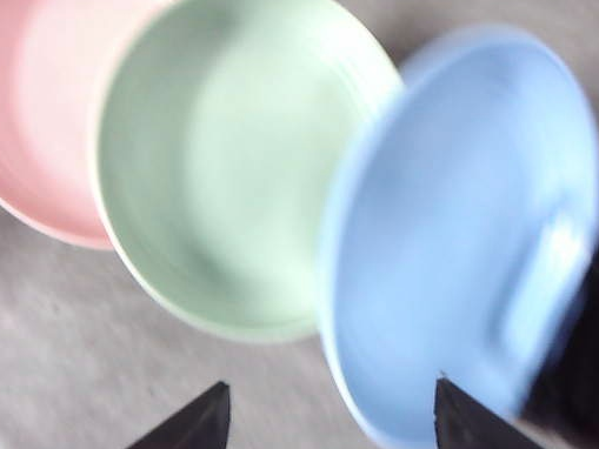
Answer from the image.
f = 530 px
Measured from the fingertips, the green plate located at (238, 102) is 22 cm away.
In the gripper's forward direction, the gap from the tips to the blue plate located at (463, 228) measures 16 cm.
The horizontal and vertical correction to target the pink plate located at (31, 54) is 19 cm left and 8 cm up.
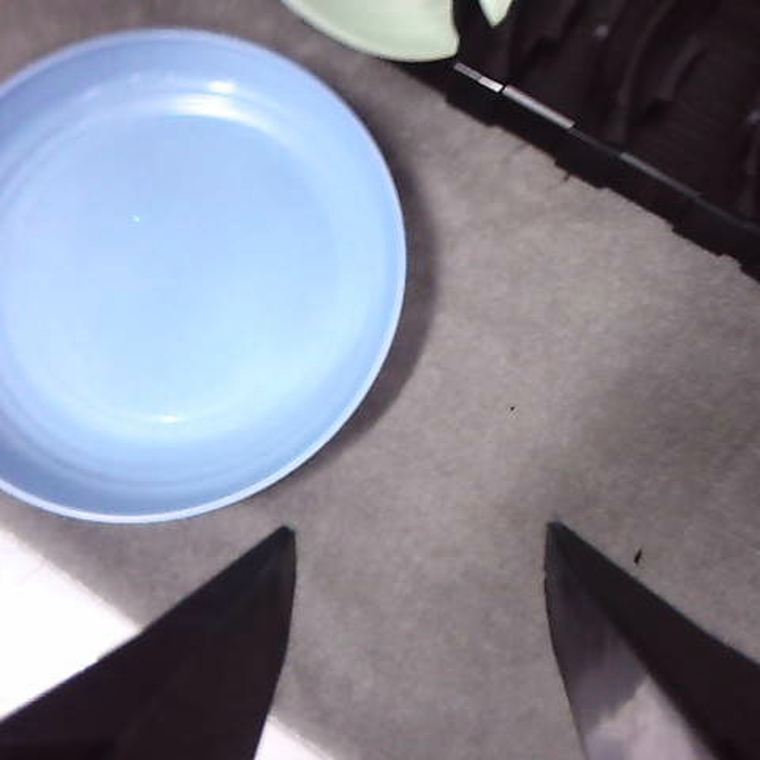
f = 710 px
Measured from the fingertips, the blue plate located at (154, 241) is 23 cm away.
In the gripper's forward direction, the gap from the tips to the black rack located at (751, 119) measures 16 cm.
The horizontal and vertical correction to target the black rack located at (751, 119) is 12 cm right and 7 cm up.
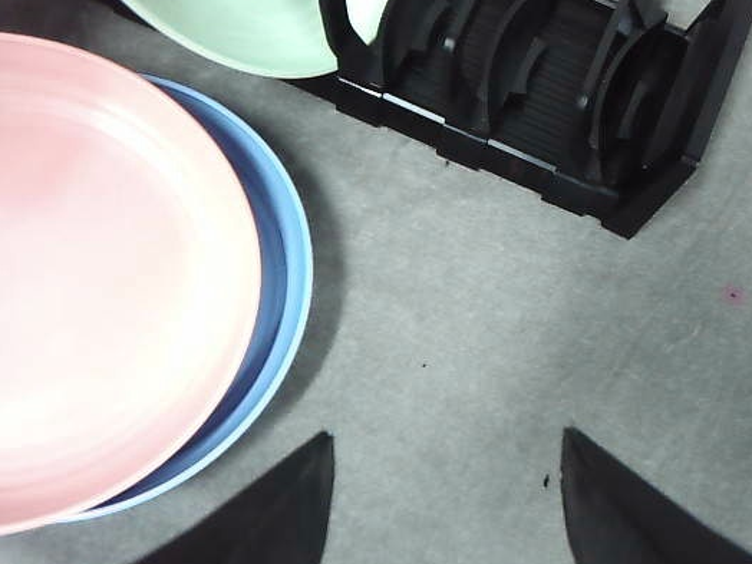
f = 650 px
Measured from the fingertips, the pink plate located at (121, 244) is 24 cm away.
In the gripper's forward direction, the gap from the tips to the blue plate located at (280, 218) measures 18 cm.
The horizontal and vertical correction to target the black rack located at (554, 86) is 6 cm right and 5 cm up.
